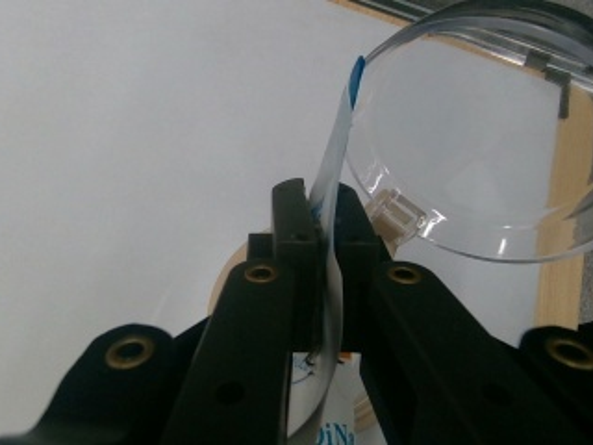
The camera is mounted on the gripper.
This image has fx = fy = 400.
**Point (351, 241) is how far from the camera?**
8.9 cm.

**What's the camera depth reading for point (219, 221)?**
24.9 cm.

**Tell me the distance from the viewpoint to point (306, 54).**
29.1 cm.

